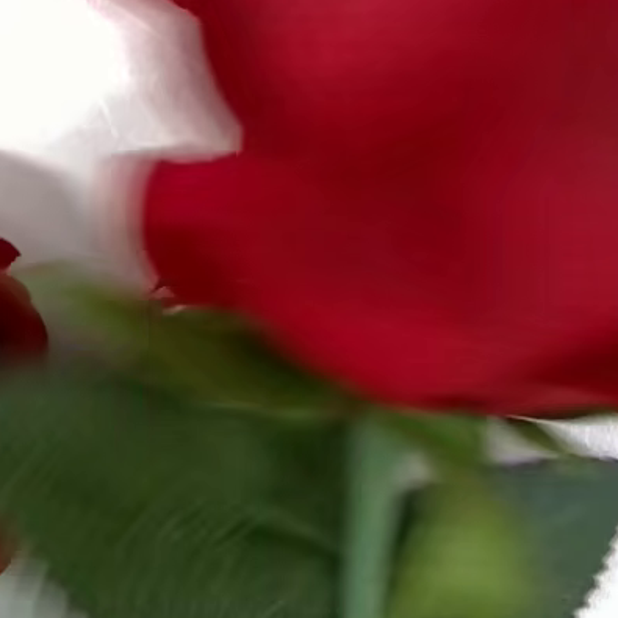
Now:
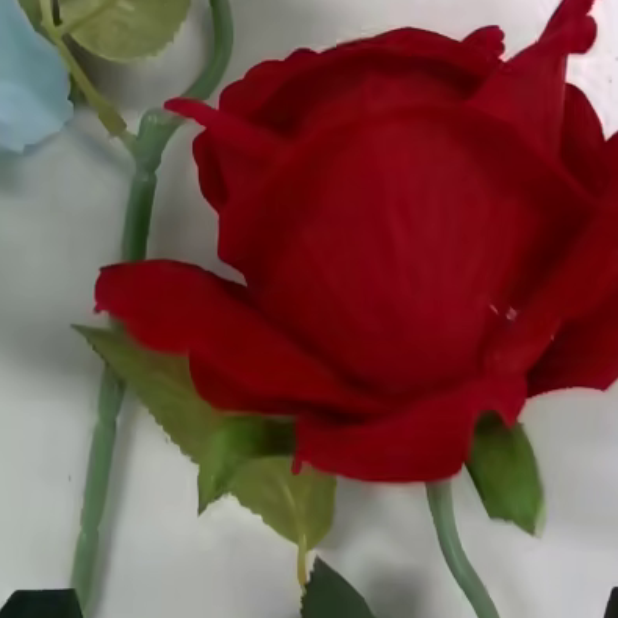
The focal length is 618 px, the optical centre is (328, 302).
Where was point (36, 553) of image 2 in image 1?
out of view
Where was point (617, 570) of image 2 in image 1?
out of view
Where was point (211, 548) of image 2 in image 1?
out of view
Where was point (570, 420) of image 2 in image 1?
out of view
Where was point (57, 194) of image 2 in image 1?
out of view
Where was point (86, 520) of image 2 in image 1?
out of view
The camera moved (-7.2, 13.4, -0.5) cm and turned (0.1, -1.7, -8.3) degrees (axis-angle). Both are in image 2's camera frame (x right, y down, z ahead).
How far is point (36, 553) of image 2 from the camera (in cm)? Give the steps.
Same point in image 1: out of view, so can't triangulate
Depth ≈ 17.5 cm
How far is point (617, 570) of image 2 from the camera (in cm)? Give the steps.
Same point in image 1: out of view, so can't triangulate
Depth ≈ 14.1 cm
